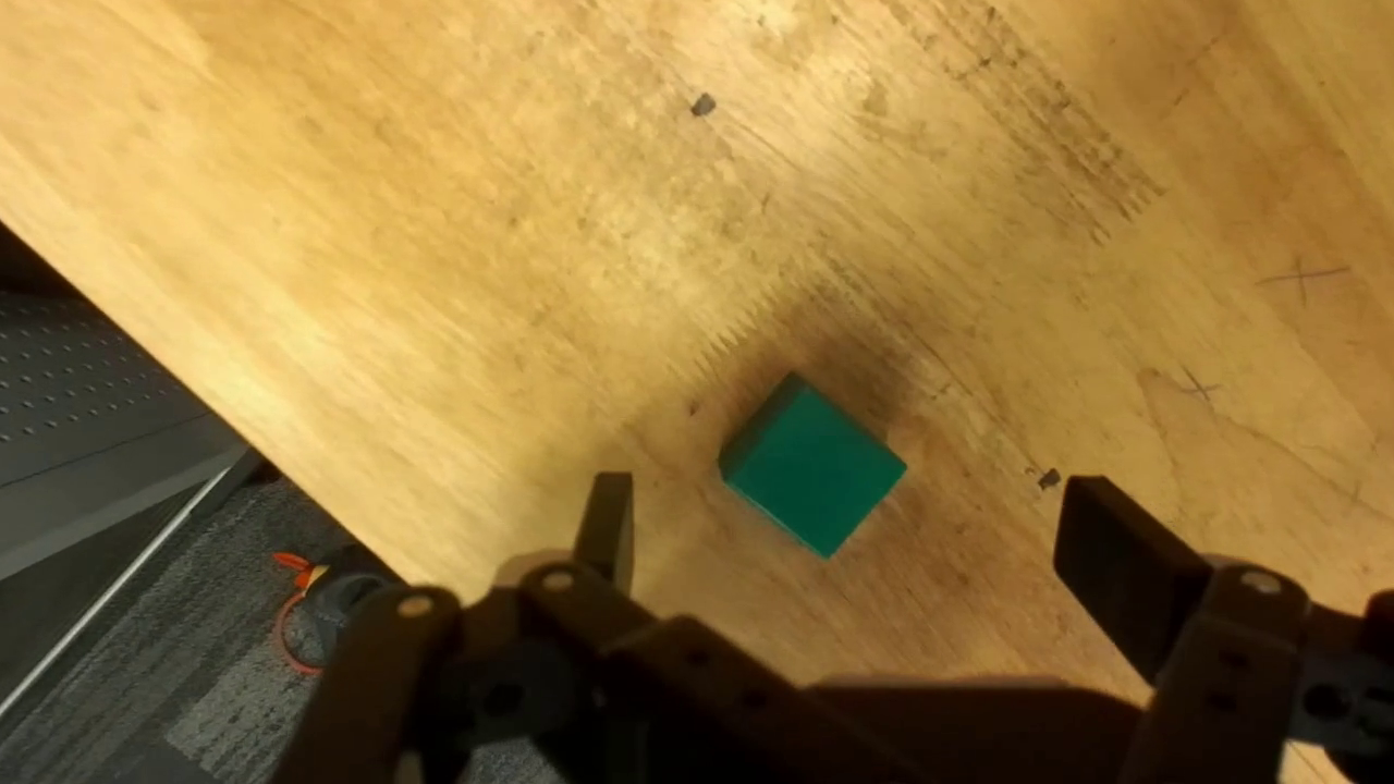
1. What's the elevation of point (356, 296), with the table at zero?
About 0.000 metres.
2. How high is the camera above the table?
About 0.213 metres.
